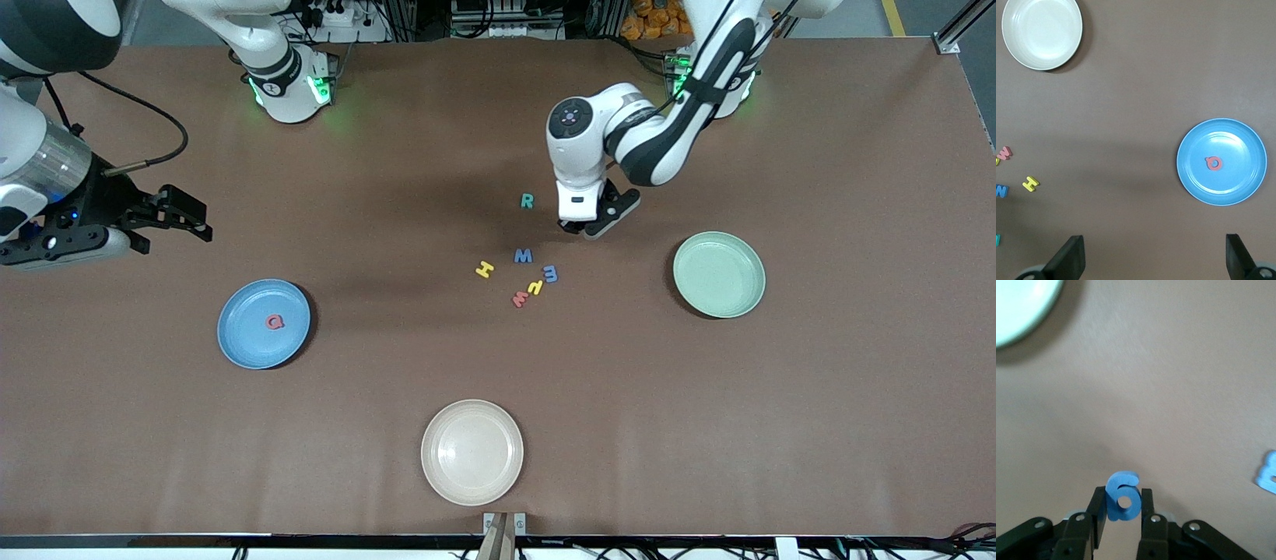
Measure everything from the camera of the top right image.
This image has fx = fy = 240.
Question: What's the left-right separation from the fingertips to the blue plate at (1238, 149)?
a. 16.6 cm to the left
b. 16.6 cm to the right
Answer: b. 16.6 cm to the right

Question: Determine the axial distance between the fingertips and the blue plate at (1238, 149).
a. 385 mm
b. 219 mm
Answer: a. 385 mm

